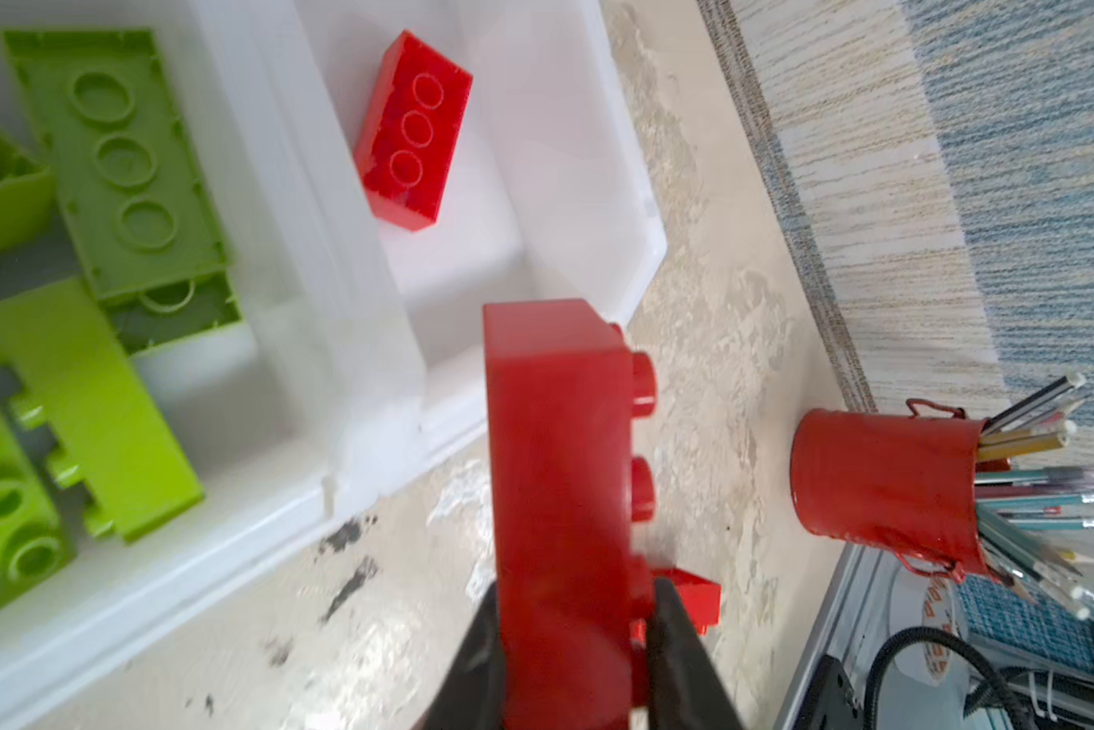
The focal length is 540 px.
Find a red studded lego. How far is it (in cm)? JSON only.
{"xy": [403, 154], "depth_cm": 20.3}
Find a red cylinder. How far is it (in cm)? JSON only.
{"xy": [881, 473], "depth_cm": 35.9}
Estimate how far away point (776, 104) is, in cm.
44.2
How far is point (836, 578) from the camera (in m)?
0.43
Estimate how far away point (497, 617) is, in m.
0.08
